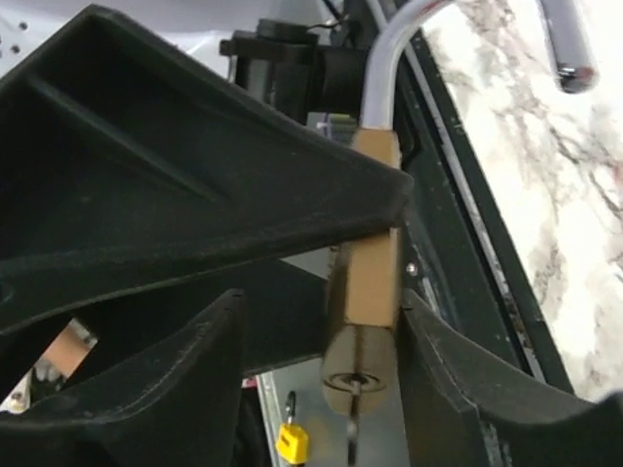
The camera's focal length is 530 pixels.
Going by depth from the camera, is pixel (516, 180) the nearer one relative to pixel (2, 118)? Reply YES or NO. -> NO.
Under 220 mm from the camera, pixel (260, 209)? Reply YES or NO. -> YES.
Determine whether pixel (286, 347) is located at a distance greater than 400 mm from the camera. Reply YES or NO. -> NO.
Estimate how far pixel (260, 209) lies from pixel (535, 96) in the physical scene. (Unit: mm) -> Estimated: 289 mm.
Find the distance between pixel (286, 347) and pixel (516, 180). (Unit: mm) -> It comes to 250 mm.
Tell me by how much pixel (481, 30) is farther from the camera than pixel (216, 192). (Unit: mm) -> 268 mm farther.
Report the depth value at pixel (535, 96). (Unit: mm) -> Pixel (535, 96) sits about 336 mm away.
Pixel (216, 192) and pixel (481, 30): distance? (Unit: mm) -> About 334 mm apart.
